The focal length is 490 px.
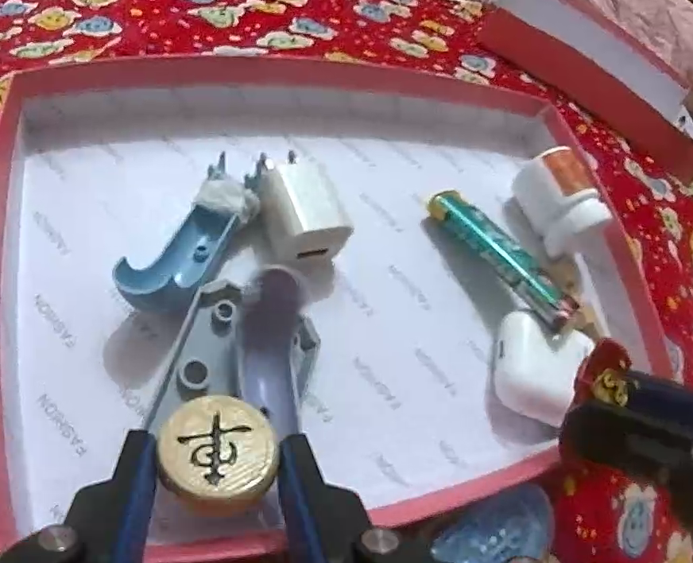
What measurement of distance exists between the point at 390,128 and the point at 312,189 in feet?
0.294

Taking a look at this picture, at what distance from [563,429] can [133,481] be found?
13.0 centimetres

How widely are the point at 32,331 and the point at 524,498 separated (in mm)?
186

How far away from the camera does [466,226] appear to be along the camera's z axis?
20.3 centimetres

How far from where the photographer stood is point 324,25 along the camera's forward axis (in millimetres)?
350

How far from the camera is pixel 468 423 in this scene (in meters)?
0.181

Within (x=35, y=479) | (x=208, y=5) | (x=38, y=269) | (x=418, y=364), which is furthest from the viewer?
(x=208, y=5)

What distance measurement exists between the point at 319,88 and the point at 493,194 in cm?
10.3

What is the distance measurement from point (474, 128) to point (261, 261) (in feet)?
0.508

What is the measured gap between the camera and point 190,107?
0.193 metres

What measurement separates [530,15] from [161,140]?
534 mm

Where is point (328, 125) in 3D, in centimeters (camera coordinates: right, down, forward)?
(-0.6, -7.4, 22.4)

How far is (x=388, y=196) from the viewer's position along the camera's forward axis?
21.6 centimetres

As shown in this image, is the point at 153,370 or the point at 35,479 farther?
the point at 153,370

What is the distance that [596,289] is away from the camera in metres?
0.250

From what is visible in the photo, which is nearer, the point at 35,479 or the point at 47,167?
the point at 35,479

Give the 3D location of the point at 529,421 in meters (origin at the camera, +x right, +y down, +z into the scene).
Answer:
(0.080, 0.055, 0.189)

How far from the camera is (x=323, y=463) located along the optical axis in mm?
153

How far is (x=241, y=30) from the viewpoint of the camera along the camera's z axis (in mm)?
299

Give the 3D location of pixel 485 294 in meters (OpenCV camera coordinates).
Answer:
(0.063, 0.005, 0.212)

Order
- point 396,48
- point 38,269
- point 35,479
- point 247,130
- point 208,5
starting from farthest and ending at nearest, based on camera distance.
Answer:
1. point 396,48
2. point 208,5
3. point 247,130
4. point 38,269
5. point 35,479

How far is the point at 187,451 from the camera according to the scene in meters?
0.104

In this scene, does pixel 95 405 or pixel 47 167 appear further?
pixel 47 167
